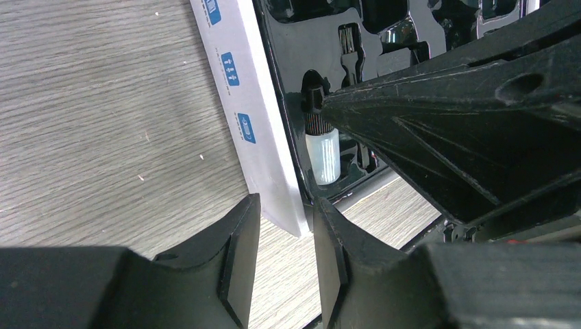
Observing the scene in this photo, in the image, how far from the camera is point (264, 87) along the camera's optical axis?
0.412 feet

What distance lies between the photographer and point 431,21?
191 millimetres

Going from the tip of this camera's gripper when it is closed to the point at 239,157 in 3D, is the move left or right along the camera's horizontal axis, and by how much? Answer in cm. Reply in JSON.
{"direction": "left", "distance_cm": 2.9}

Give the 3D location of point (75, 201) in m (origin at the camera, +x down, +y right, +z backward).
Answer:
(0.018, -0.106, -0.145)

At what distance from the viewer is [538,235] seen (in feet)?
0.297

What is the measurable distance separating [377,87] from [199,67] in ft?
0.331

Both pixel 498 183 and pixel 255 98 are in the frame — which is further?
pixel 255 98

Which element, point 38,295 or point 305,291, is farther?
point 305,291

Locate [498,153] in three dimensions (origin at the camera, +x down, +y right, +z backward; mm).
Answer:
(-4, 72, -101)

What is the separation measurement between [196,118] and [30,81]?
7.3 centimetres

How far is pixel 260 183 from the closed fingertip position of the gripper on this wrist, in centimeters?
2.7

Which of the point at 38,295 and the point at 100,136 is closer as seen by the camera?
the point at 38,295

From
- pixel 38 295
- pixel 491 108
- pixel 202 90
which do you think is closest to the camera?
pixel 38 295

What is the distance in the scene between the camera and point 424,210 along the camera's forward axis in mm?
323

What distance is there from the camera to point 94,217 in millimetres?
150

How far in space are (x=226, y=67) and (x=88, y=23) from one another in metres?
0.064

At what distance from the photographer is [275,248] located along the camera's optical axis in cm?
21.9

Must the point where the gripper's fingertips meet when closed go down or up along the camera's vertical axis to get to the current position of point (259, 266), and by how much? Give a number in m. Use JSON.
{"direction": "down", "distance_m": 0.055}

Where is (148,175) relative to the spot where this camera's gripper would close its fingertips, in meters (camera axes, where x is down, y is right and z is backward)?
(-0.012, -0.074, -0.012)

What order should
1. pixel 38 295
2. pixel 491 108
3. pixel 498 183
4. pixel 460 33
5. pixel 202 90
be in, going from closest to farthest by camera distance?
1. pixel 38 295
2. pixel 491 108
3. pixel 498 183
4. pixel 202 90
5. pixel 460 33

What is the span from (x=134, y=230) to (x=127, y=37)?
10.1 cm

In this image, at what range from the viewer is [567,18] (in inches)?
3.01

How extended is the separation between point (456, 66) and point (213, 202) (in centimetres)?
14.7

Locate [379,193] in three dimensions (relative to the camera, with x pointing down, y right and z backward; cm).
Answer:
(2.6, 8.2, -27.4)

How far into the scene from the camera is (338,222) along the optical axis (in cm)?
10.3

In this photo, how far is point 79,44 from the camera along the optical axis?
134 millimetres

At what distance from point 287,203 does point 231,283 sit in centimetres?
7.5
